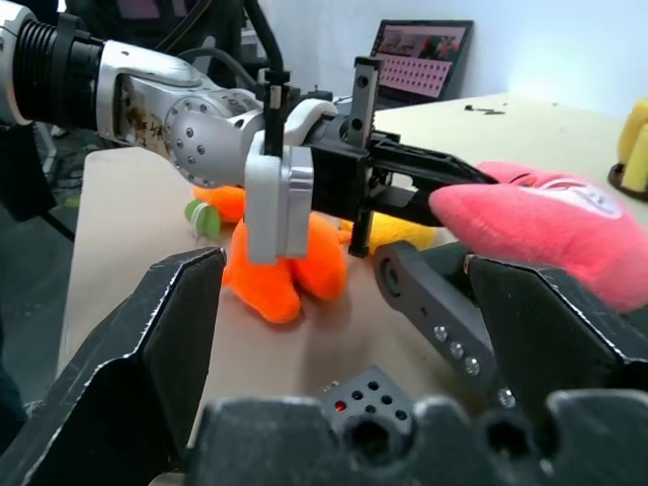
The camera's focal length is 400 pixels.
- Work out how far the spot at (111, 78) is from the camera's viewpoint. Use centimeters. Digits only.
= 22.7
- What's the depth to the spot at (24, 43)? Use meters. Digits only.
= 0.214
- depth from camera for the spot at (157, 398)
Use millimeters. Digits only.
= 60
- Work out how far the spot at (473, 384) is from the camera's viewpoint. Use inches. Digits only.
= 7.4
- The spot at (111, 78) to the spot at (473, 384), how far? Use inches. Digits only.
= 10.0
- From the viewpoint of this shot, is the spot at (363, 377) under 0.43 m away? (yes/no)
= yes
